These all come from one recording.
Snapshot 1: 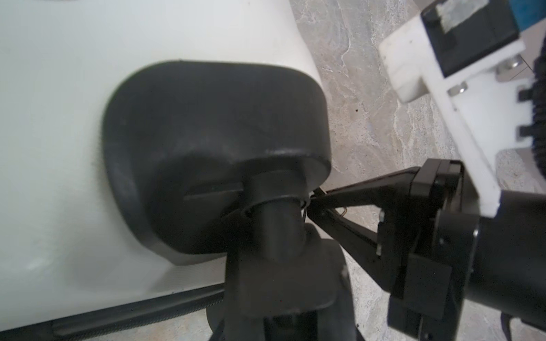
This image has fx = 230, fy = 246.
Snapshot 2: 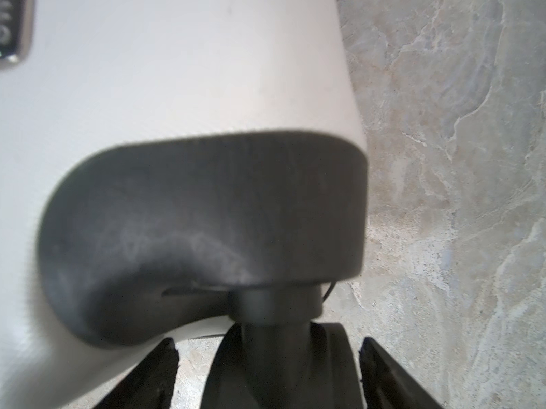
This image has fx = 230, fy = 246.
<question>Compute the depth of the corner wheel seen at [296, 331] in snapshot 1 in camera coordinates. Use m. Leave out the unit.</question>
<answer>0.06</answer>
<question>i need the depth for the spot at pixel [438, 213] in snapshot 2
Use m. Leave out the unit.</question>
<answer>0.24</answer>
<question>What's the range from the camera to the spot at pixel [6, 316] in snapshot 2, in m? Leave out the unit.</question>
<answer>0.05</answer>
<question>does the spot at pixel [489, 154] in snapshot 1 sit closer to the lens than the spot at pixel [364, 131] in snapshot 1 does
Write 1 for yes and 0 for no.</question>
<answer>1</answer>
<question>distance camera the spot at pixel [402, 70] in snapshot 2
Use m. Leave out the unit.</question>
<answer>0.27</answer>
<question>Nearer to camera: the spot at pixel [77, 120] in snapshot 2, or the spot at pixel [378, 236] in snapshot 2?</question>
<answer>spot at pixel [77, 120] in snapshot 2</answer>
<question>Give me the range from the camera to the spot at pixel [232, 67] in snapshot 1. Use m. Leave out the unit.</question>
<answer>0.07</answer>
